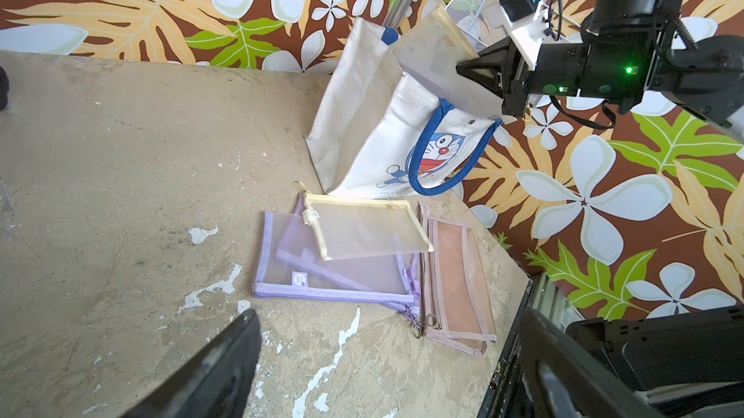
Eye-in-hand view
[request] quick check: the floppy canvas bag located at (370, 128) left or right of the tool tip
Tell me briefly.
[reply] Confirmed: left.
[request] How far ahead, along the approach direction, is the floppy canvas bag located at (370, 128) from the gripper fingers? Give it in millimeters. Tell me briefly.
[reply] 327 mm or so.
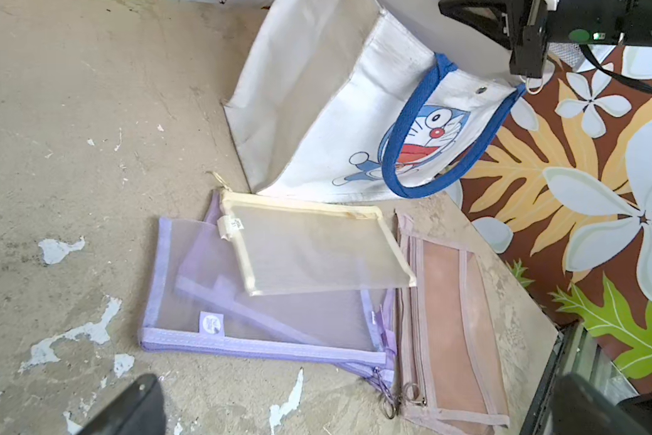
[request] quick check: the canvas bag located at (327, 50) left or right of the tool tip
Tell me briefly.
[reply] Confirmed: left.
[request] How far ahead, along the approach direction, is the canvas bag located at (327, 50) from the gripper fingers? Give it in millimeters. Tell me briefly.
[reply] 353 mm or so.
